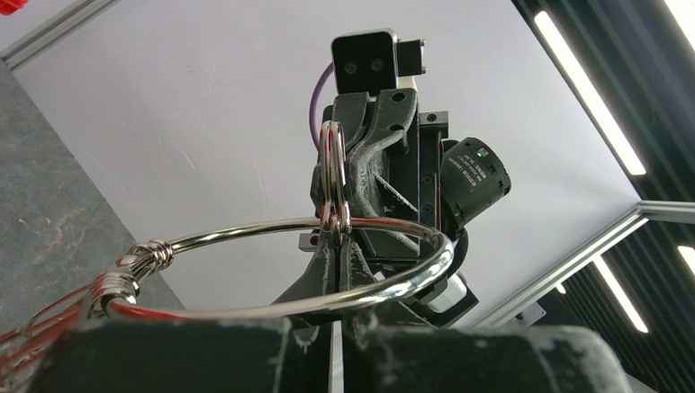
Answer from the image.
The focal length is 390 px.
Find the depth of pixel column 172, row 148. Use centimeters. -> roughly 81.0 centimeters
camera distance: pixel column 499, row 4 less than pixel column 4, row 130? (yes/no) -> no
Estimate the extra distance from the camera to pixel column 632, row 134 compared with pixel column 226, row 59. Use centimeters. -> roughly 101.0 centimeters
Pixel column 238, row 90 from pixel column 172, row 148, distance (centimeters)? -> roughly 18.4 centimeters
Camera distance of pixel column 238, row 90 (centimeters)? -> roughly 82.0 centimeters
